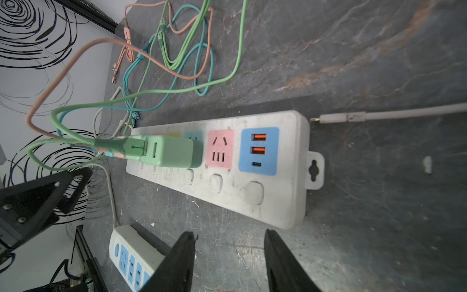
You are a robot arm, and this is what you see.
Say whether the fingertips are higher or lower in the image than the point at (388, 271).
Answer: higher
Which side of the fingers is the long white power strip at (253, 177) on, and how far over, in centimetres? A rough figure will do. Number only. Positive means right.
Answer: 2
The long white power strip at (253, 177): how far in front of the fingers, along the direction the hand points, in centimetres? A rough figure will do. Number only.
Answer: 4
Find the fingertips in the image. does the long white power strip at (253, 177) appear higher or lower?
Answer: higher
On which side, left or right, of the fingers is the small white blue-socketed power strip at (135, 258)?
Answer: left
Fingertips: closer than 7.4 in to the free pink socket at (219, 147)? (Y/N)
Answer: Y
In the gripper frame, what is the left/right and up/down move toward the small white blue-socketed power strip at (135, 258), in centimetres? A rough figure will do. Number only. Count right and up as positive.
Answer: [-13, -16]
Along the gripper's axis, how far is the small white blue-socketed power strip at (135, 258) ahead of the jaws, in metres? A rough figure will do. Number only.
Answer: 0.08
